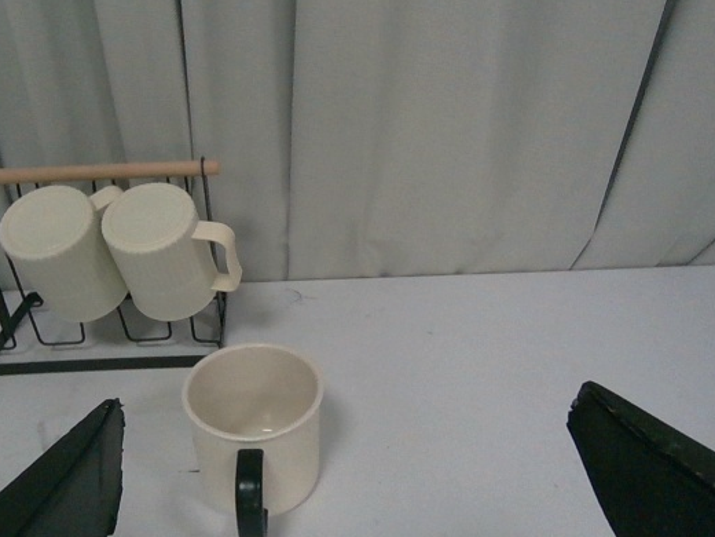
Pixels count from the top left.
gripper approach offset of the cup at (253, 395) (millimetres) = 244
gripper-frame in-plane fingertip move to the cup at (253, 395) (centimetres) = 2.9 left, 21.8 down
